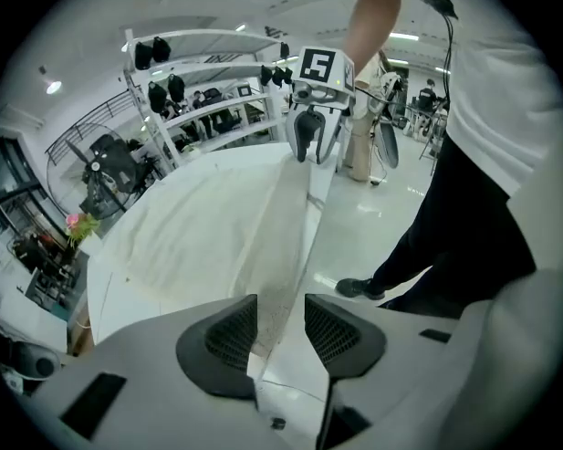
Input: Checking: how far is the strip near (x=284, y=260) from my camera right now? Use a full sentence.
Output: Relative to the camera, the strip near (x=284, y=260) sits at a depth of 4.9in.
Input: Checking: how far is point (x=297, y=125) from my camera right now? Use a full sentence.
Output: Relative to the camera, point (x=297, y=125) sits at a depth of 8.9in.
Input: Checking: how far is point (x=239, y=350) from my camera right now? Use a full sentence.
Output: Relative to the camera, point (x=239, y=350) sits at a depth of 2.6in.
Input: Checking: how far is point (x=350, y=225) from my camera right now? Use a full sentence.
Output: Relative to the camera, point (x=350, y=225) sits at a depth of 43.1in.
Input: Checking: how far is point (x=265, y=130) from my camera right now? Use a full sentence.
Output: Relative to the camera, point (x=265, y=130) sits at a depth of 96.2in.
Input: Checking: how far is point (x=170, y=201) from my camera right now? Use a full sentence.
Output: Relative to the camera, point (x=170, y=201) sits at a depth of 12.2in.
